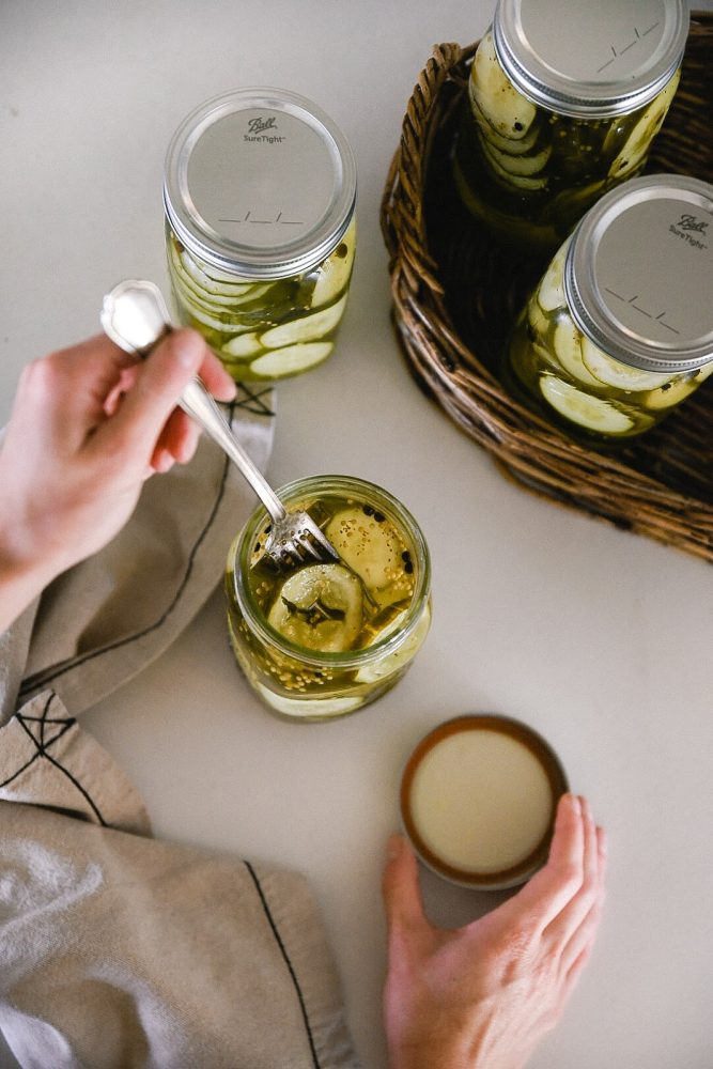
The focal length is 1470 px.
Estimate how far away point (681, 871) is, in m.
0.811
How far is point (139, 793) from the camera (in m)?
0.787
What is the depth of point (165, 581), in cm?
79.7
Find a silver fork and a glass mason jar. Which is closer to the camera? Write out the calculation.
Silver fork: pixel (148, 328), depth: about 62.4 cm
Glass mason jar: pixel (260, 230), depth: about 71.1 cm
Compare the depths: 62.4 < 71.1
Closer to the camera: silver fork
